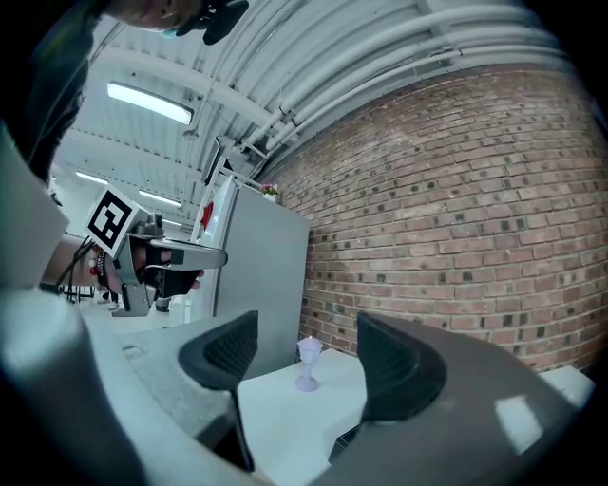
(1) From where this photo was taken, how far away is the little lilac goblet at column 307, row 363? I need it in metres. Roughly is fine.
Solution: That's 0.38 m.
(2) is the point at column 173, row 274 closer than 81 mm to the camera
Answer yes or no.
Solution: No
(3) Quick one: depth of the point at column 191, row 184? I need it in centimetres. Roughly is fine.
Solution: About 282 cm from the camera.
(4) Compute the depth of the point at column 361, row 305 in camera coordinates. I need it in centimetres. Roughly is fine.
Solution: The depth is 65 cm.
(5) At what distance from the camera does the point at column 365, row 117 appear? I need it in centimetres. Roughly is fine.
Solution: Depth: 87 cm.
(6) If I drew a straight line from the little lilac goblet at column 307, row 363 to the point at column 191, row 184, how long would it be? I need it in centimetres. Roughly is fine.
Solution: approx 402 cm
